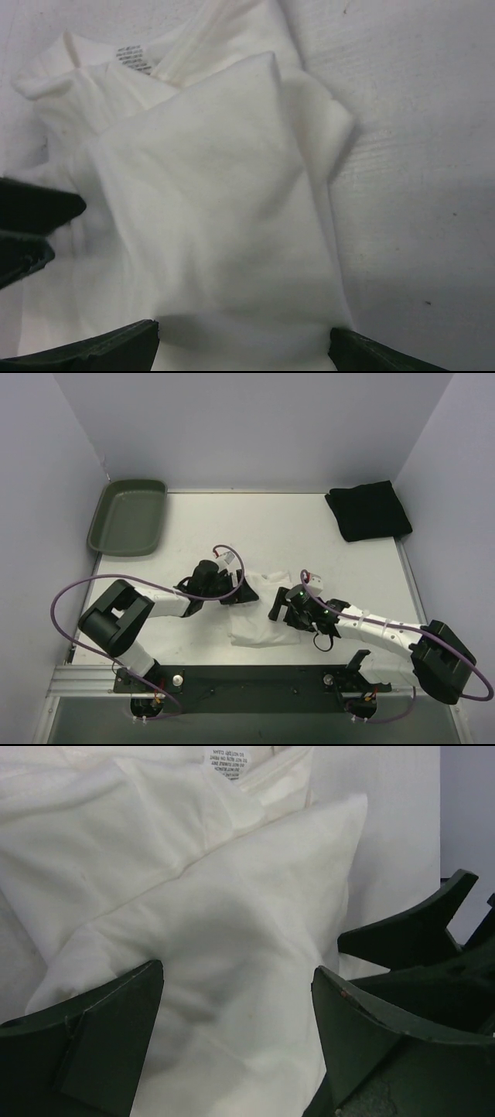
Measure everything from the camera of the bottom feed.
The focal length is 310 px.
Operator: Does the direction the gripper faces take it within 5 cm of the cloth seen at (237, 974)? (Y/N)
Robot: Y
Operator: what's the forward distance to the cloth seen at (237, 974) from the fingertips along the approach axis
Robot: 14 mm
